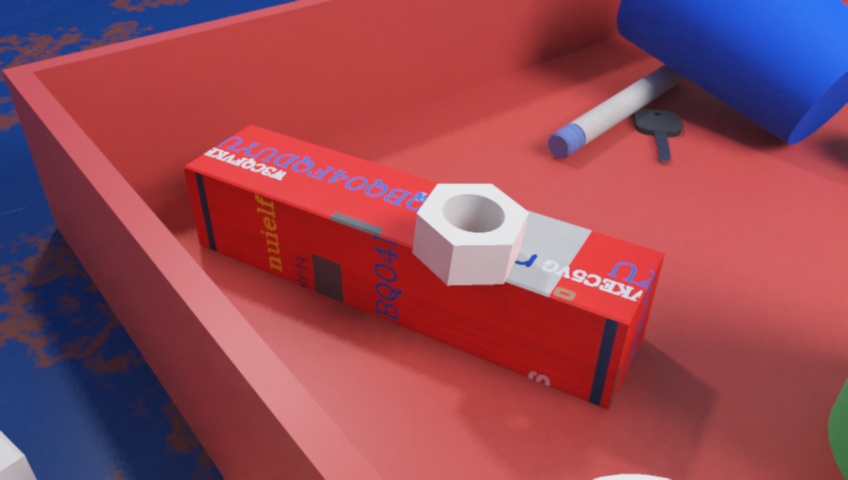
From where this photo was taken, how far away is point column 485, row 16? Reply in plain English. The range from the camera to point column 485, row 16 is 431 millimetres.
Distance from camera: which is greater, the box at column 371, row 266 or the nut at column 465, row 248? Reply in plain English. As for the box at column 371, row 266 and the nut at column 465, row 248, the farther away is the box.
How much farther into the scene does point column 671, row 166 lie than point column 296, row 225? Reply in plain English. Compared with point column 296, row 225, point column 671, row 166 is farther from the lens by 98 millimetres.
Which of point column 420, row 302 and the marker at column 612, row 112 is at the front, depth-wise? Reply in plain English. Of point column 420, row 302 and the marker at column 612, row 112, the shallower in depth is point column 420, row 302.
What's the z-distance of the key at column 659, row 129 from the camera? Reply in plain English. From the lens, the key at column 659, row 129 is about 405 millimetres away.
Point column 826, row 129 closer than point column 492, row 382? Nope.
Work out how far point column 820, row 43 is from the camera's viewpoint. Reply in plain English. From the viewpoint of this photo, point column 820, row 43 is 355 millimetres away.
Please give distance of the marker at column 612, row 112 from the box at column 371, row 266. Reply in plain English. As the crow flies, the marker at column 612, row 112 to the box at column 371, row 266 is 189 millimetres.
